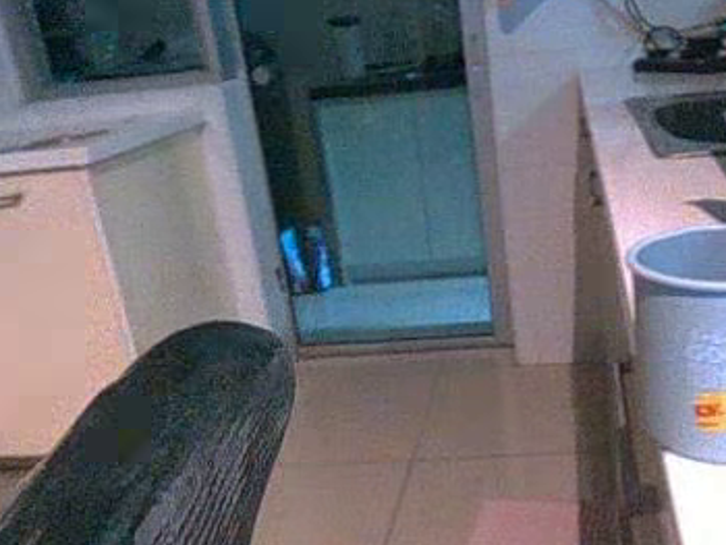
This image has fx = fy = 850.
**Question:** How much is the distance from the point at (90,498) to the point at (679,330)?
A: 94.6 centimeters B: 52.4 centimeters C: 29.0 centimeters
**Answer:** C

**Question:** Compare the depth of the point at (183,340) and the point at (679,332); which is closer to the camera?
A: the point at (679,332) B: the point at (183,340)
**Answer:** B

**Question:** The point at (90,498) — depth?
A: 1.6 centimeters B: 6.8 centimeters C: 3.3 centimeters
**Answer:** B

**Question:** Which is closer to the camera if you compare the point at (627,123) and the point at (239,502)?
A: the point at (239,502) B: the point at (627,123)
**Answer:** A

**Question:** What's the distance from my viewpoint to the point at (119,469)?
A: 12.7 centimeters B: 3.9 centimeters C: 7.0 centimeters
**Answer:** C

